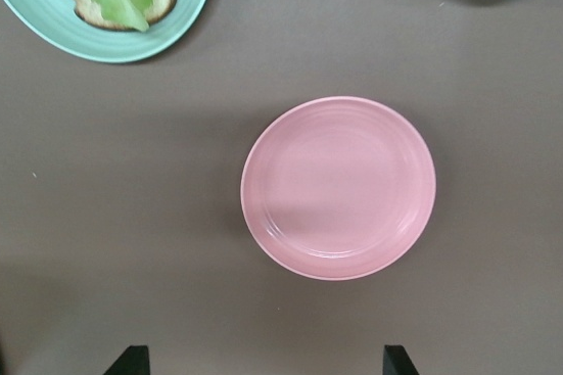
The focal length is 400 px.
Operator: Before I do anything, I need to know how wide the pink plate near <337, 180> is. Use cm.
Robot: approximately 19.7 cm
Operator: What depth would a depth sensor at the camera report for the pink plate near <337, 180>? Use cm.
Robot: approximately 42.2 cm
